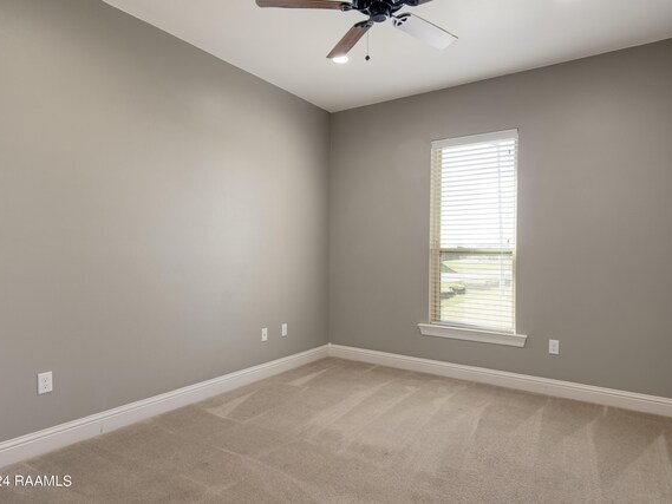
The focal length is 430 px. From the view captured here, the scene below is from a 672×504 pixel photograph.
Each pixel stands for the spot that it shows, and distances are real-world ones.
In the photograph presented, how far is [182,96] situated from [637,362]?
3992 mm

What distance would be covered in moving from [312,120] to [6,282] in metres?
3.17

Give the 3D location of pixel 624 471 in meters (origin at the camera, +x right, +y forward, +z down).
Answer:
(1.56, 2.30, 1.19)

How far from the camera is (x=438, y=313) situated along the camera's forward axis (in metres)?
4.18

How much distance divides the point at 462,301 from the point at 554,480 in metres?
1.96

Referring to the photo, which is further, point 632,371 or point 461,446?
point 632,371

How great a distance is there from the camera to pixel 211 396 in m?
3.47

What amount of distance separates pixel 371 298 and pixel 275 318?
1.06m

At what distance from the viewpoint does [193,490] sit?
2.11 metres

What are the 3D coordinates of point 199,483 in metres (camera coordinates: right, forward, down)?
(-0.69, 2.17, 1.16)

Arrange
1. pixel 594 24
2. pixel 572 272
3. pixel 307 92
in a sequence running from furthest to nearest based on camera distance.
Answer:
pixel 307 92
pixel 572 272
pixel 594 24

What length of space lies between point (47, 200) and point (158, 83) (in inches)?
45.9

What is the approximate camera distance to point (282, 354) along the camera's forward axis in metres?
4.24

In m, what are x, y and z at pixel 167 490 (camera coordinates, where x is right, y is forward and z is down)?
(-0.82, 2.10, 1.16)

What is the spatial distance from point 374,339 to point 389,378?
23.8 inches

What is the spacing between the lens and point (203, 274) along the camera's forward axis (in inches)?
136

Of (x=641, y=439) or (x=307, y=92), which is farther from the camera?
(x=307, y=92)

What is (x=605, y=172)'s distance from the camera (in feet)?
11.0

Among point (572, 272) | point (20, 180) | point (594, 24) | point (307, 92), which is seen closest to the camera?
point (20, 180)

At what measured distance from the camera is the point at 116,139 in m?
2.85

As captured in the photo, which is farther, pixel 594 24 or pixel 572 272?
pixel 572 272

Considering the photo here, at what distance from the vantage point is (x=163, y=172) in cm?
314

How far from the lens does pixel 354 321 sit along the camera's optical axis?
4696 mm
